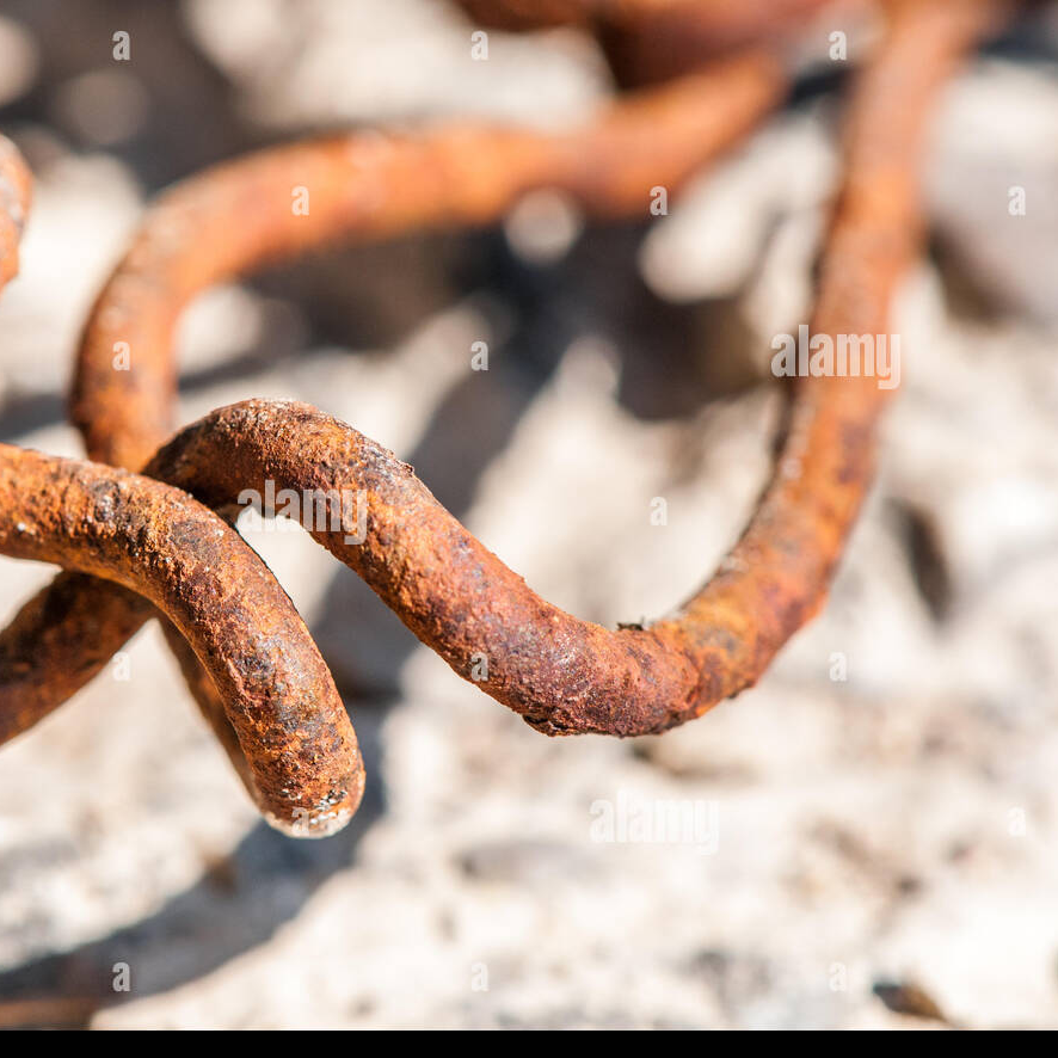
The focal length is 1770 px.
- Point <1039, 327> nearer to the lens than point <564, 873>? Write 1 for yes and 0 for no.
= 0
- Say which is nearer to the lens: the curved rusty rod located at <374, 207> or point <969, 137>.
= curved rusty rod located at <374, 207>
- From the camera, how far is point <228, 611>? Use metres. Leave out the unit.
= 0.101
